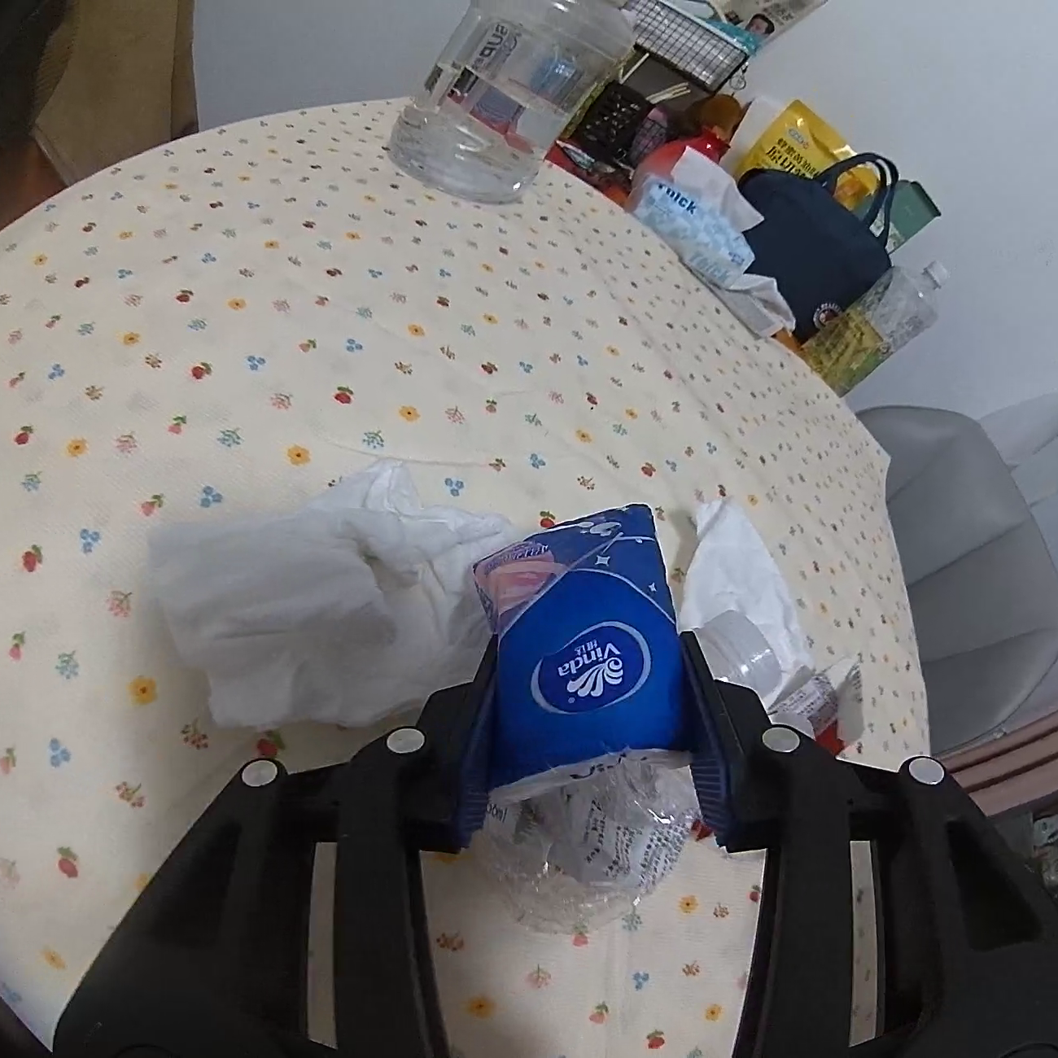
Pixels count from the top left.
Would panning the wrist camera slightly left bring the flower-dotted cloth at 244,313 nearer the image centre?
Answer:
Yes.
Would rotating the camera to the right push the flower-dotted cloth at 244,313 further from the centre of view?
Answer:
Yes.
